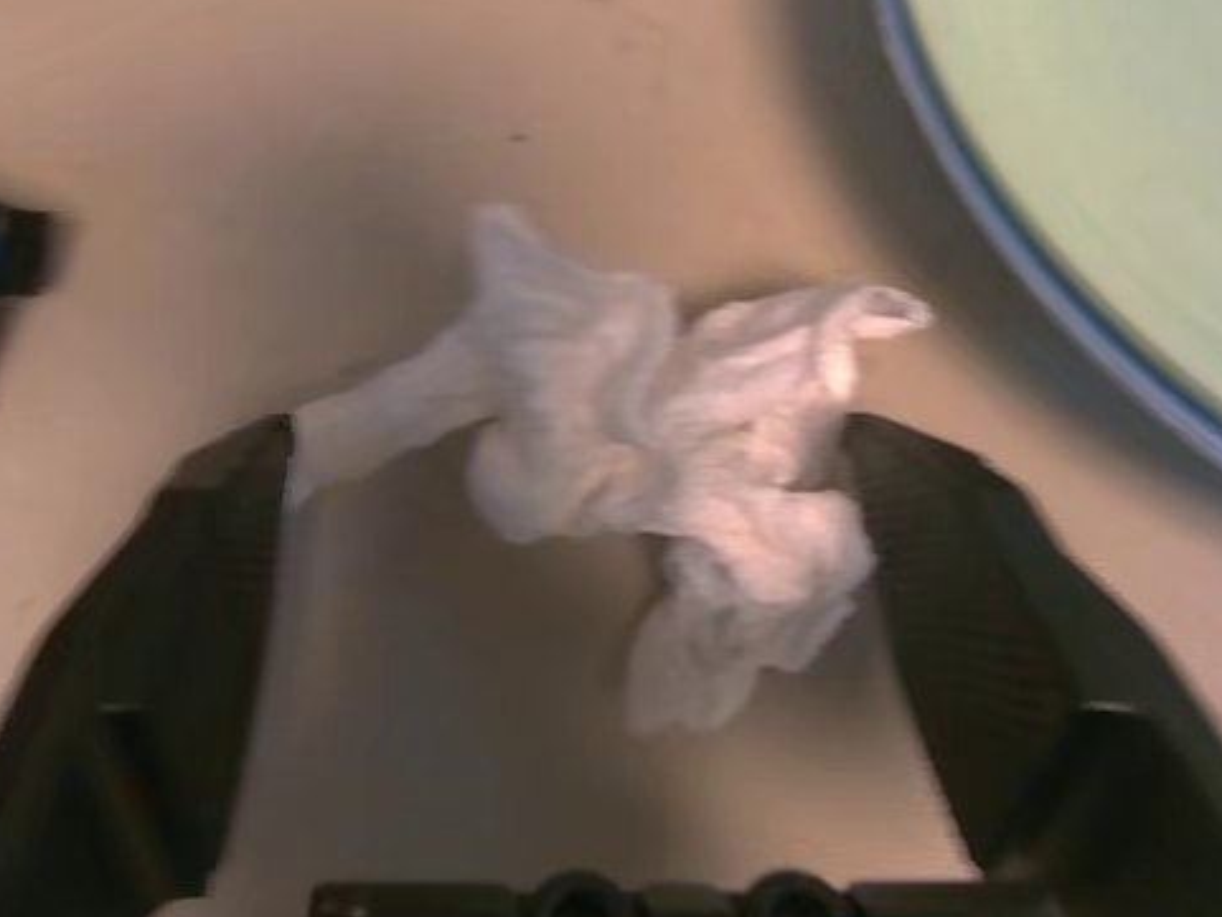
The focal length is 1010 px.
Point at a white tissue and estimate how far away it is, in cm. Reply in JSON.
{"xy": [633, 428], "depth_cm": 12.4}
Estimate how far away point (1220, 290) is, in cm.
11.9
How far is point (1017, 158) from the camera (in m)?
0.121
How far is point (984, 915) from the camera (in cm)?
6.3
